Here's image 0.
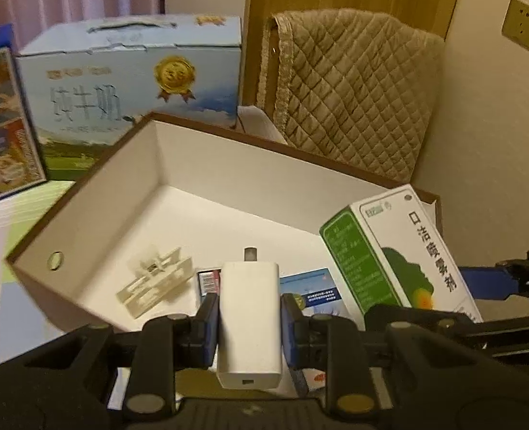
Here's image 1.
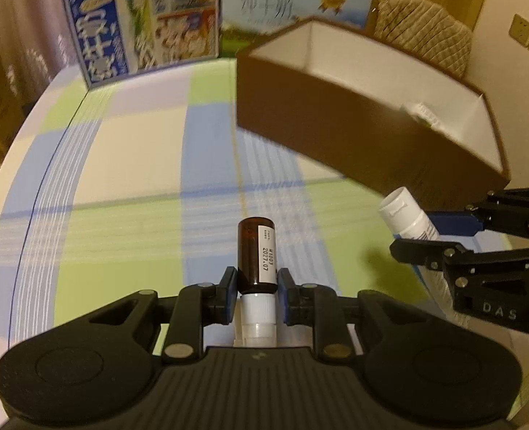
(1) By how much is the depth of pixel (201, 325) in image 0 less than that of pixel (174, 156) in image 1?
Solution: 8.6 inches
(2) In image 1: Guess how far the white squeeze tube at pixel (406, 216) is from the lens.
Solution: roughly 6.6 inches
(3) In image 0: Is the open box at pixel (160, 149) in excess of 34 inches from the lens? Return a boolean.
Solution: false
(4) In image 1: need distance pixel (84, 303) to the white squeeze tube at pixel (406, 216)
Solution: roughly 11.6 inches
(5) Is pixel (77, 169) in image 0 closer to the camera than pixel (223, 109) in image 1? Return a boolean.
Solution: false
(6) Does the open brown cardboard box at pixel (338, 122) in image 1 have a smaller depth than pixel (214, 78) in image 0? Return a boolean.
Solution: true
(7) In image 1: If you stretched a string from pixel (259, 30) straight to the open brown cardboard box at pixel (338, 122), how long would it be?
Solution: roughly 11.9 inches
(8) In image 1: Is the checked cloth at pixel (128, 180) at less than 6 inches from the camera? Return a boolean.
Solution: false
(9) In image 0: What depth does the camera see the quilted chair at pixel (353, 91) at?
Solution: roughly 24.4 inches
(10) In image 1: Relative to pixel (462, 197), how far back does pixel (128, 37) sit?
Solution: roughly 4.6 inches
